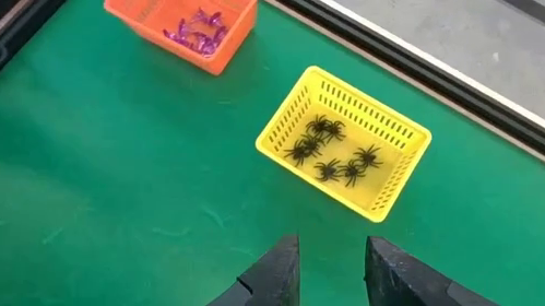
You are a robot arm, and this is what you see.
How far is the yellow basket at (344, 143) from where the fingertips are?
12.8 inches
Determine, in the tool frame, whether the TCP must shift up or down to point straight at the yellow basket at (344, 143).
down
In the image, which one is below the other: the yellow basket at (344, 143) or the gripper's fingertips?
the gripper's fingertips
